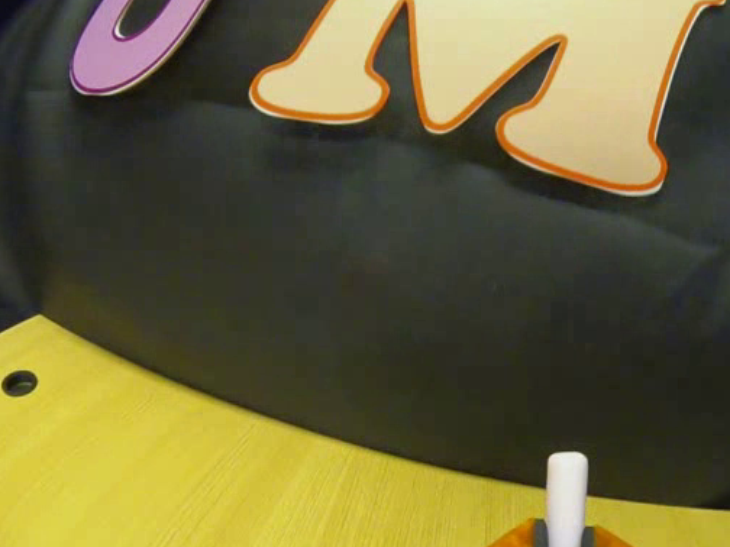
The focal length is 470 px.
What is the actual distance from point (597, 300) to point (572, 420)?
0.140 m

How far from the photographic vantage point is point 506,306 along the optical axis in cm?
37.7

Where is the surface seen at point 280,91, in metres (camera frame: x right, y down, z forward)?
(-0.087, -0.171, 0.368)

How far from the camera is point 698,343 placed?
1.106 feet

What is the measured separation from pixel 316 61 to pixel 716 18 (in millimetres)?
351

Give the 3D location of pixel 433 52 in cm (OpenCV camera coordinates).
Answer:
(3.5, -20.3, 34.0)

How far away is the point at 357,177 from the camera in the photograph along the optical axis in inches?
14.96

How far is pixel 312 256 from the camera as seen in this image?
40.7cm

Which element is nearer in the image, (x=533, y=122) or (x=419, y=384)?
(x=533, y=122)

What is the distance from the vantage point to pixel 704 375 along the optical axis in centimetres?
34.1

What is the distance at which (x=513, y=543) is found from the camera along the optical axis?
0.108 metres

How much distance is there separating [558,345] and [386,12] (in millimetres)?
364

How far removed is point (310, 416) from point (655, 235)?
382 millimetres

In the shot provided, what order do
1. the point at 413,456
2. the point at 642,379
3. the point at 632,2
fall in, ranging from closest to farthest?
1. the point at 632,2
2. the point at 642,379
3. the point at 413,456

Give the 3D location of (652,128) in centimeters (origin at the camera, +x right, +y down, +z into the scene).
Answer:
(22.0, -14.9, 31.5)

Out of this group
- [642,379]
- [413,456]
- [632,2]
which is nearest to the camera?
[632,2]

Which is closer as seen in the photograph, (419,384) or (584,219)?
(584,219)

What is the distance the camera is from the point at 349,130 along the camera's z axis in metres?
0.371

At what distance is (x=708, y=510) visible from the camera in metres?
0.364

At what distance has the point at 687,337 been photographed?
1.112 feet

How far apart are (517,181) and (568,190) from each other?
0.042m

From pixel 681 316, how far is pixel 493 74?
0.962 ft

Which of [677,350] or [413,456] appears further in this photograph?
[413,456]
